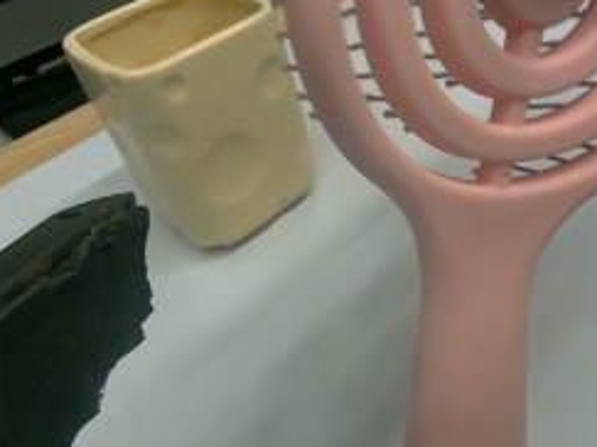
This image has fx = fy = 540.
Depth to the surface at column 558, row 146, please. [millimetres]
About 94 millimetres from the camera.
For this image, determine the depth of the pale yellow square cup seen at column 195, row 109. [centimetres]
23.3 centimetres from the camera.
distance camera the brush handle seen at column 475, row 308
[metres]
I'd say 0.101 metres.
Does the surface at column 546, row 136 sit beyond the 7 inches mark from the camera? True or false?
false
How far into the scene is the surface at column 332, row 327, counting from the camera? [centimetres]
24.5 centimetres or so.
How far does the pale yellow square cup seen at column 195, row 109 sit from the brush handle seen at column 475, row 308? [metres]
About 0.167 metres.
